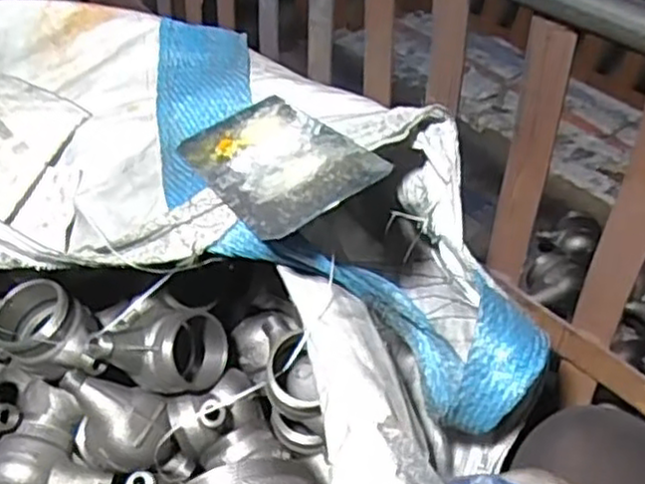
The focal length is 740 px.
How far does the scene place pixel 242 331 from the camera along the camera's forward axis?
816mm

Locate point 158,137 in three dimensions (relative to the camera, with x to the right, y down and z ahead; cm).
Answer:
(-16.0, -10.2, 72.6)

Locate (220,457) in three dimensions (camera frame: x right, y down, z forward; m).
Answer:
(-0.101, 0.215, 0.738)

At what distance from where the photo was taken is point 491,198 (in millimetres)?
1359

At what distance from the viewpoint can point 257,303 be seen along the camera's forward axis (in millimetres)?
803

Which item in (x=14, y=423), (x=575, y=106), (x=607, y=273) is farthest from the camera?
(x=575, y=106)

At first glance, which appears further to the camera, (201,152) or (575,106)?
(575,106)

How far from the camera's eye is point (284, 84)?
0.744 m

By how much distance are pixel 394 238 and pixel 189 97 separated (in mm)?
263

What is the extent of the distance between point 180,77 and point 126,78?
0.056 metres

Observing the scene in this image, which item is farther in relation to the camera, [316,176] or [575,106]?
[575,106]

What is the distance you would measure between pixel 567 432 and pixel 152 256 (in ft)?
1.207

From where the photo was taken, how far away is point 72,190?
717 mm

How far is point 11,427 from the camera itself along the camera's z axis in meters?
0.726

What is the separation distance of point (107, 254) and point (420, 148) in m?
0.290

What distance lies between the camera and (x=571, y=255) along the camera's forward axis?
1159mm

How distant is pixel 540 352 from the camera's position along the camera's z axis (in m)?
0.555

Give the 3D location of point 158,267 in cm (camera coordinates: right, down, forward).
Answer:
(-14.2, 2.2, 64.6)

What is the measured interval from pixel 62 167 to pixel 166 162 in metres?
0.112

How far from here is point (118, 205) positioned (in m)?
0.687

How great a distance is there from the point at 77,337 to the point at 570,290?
2.375ft

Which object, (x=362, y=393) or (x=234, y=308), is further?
(x=234, y=308)

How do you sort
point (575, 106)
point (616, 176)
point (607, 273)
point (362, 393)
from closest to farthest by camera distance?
point (362, 393) < point (607, 273) < point (616, 176) < point (575, 106)
